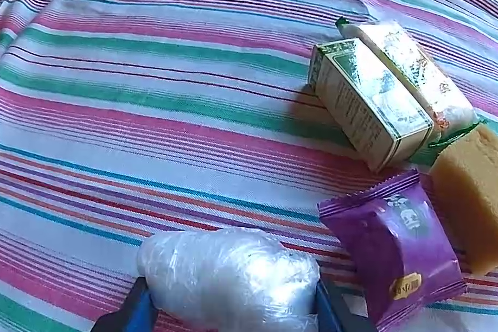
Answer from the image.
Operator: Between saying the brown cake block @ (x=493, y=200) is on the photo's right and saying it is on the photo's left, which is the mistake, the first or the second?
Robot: The second.
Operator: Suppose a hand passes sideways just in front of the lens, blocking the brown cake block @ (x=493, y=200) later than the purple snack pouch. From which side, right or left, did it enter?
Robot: Left.
